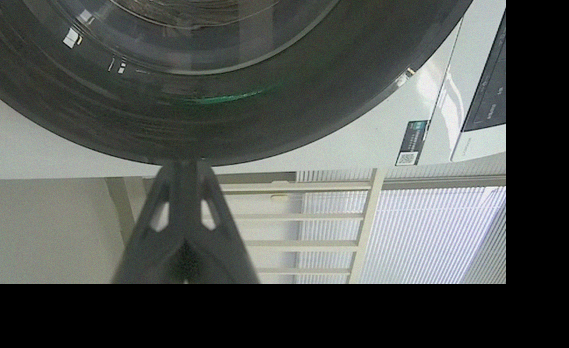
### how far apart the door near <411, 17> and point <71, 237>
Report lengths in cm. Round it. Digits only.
127

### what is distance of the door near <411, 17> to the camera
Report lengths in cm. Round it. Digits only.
40

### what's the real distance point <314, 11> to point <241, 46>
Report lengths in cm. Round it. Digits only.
8

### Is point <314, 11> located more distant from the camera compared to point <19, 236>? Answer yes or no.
No

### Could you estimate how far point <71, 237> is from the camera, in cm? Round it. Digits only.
134

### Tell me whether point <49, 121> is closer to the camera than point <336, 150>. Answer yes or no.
Yes

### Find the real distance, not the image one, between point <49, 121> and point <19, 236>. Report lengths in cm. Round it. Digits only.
71

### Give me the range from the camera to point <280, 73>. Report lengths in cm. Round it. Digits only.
44

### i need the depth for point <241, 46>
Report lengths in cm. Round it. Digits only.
44

